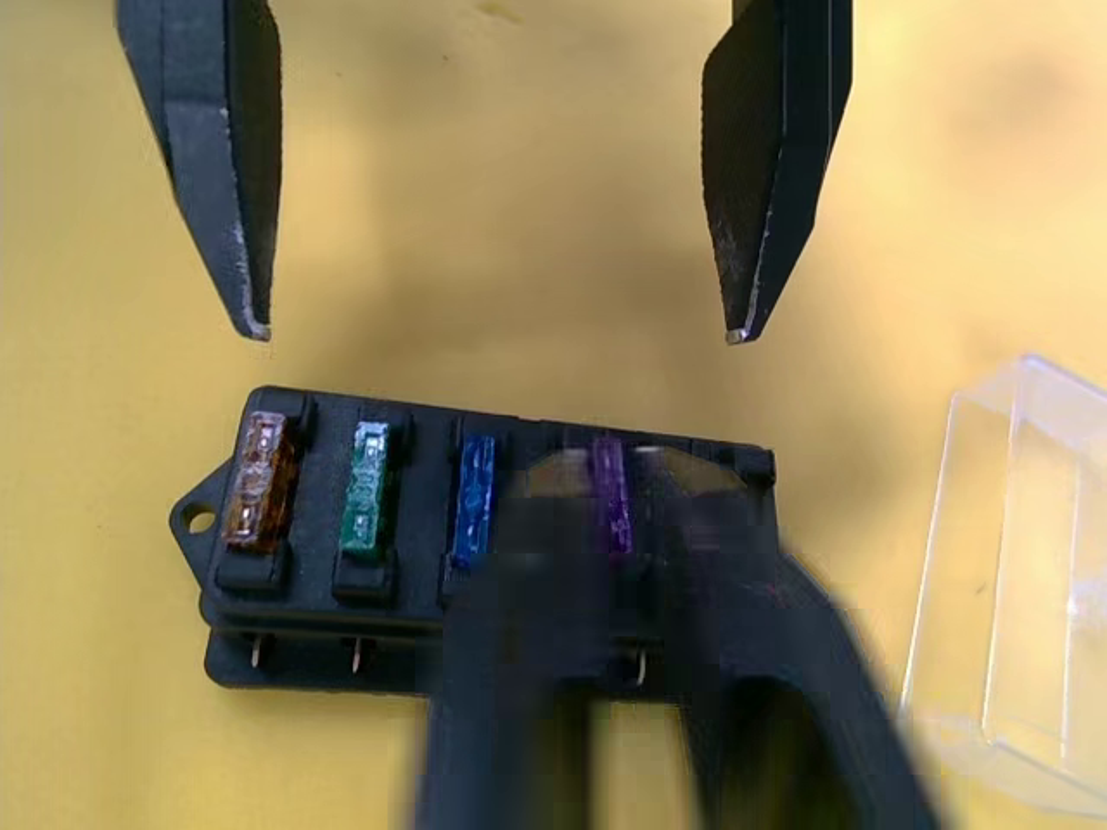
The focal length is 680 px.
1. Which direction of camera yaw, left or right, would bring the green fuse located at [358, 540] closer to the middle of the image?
left
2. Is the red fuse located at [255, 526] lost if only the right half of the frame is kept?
yes
